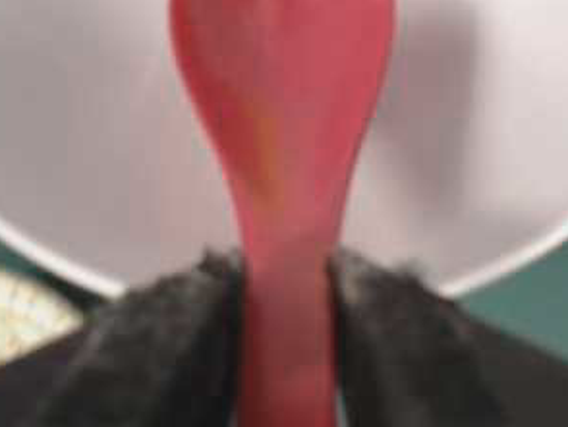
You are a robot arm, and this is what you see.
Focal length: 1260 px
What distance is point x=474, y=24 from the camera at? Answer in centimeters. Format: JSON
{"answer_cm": 23.5}
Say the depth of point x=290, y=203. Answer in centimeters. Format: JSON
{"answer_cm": 16.4}
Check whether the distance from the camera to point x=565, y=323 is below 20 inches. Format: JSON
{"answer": true}
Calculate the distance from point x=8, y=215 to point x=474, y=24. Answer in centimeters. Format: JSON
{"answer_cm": 9.3}
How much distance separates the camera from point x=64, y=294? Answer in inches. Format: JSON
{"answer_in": 11.2}
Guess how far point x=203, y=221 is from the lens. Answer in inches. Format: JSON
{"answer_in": 8.8}
